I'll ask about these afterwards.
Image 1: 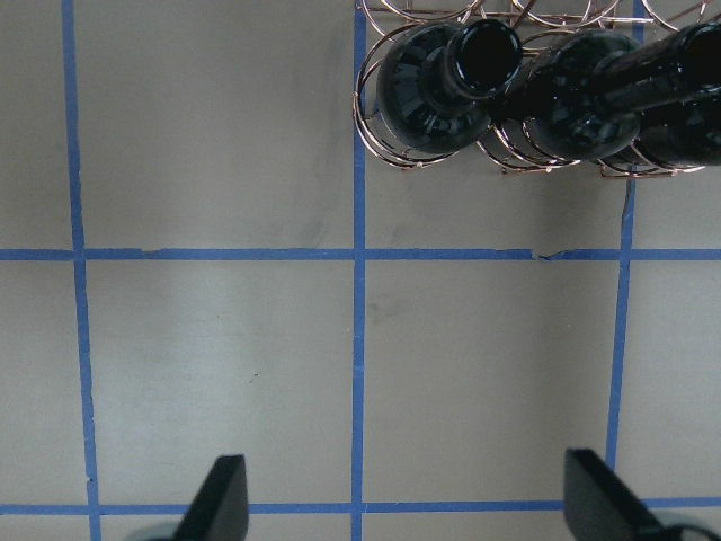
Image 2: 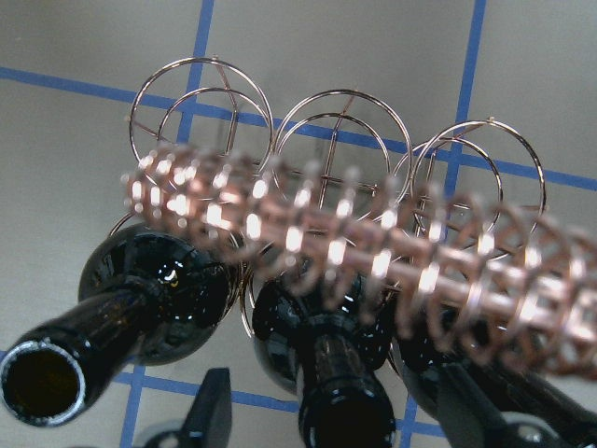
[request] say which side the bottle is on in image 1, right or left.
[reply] Right.
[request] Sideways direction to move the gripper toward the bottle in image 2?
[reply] Left.
